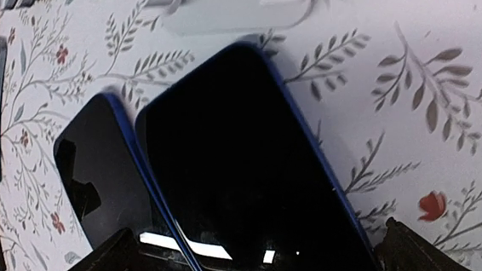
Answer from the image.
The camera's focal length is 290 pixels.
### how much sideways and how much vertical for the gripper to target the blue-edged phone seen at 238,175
0.8 centimeters left / 1.5 centimeters up

